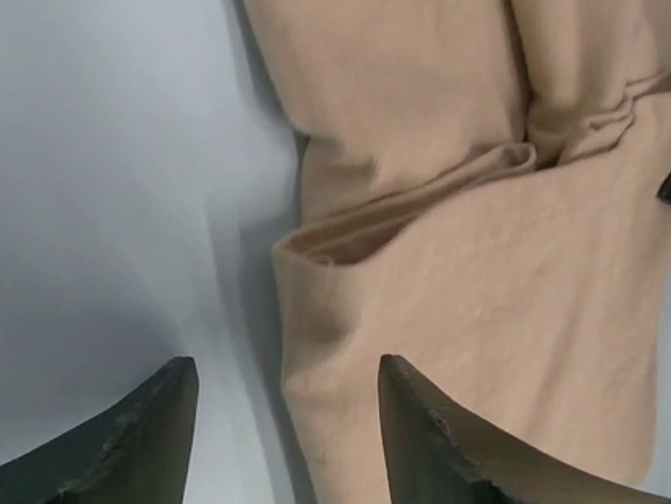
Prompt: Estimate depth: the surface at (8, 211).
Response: 11.5 cm.

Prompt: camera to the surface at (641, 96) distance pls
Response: 24.1 cm.

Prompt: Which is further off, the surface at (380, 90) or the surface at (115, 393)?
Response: The surface at (380, 90).

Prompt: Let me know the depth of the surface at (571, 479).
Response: 7.9 cm.

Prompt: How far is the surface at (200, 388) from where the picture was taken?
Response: 15.1 cm.

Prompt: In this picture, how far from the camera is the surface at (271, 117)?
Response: 15.3 cm.

